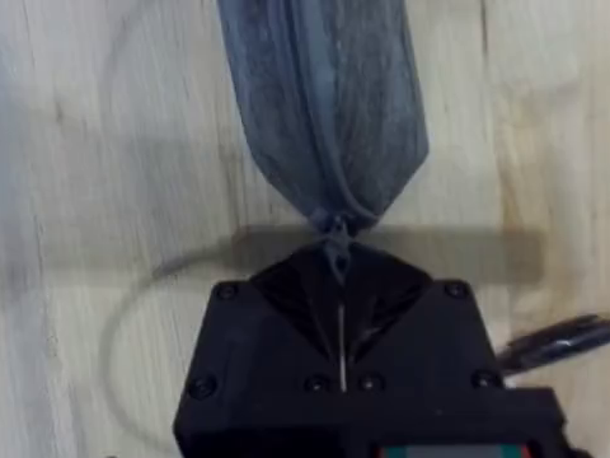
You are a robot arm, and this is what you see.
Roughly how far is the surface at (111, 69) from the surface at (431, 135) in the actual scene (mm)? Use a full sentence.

As the crow flies, the surface at (111, 69) to the surface at (431, 135) is 158 millimetres.

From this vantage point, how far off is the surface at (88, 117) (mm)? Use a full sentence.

As far as I can tell, the surface at (88, 117) is 231 millimetres from the camera.

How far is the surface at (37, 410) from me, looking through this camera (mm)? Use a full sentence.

The picture puts the surface at (37, 410) at a depth of 244 millimetres.

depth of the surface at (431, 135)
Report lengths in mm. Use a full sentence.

Looking through the camera, the surface at (431, 135) is about 226 millimetres away.

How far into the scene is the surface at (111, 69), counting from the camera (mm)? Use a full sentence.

In this image, the depth of the surface at (111, 69) is roughly 229 millimetres.

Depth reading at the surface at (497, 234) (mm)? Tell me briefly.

The surface at (497, 234) is at a depth of 228 millimetres.

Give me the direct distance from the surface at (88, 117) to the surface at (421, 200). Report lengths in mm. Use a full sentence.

The surface at (88, 117) and the surface at (421, 200) are 167 millimetres apart.

